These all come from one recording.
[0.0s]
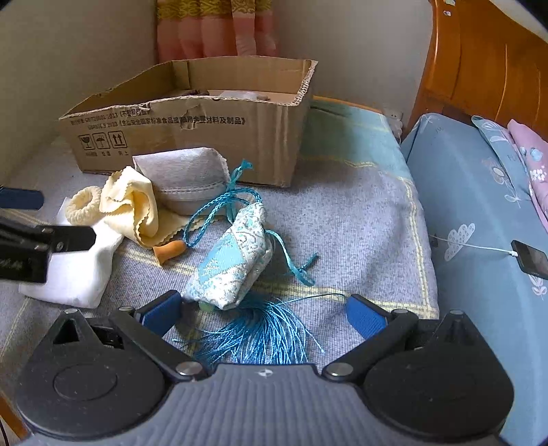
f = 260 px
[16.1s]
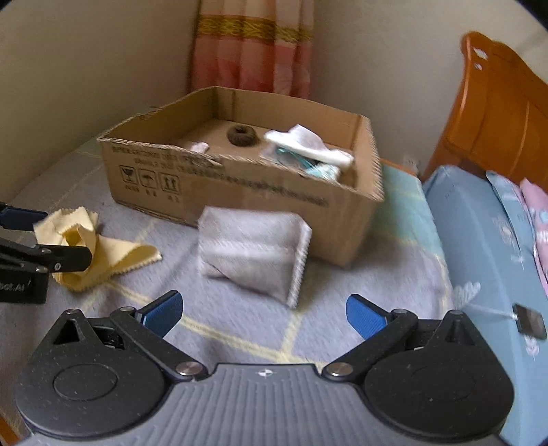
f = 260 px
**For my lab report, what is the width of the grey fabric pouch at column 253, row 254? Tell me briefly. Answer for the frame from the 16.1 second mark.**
I'd put it at 5.8 centimetres.

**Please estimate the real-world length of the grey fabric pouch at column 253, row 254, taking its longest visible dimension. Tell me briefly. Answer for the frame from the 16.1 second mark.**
close to 8.4 centimetres

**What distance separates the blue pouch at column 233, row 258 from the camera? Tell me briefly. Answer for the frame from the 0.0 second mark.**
The blue pouch at column 233, row 258 sits about 14.0 centimetres away.

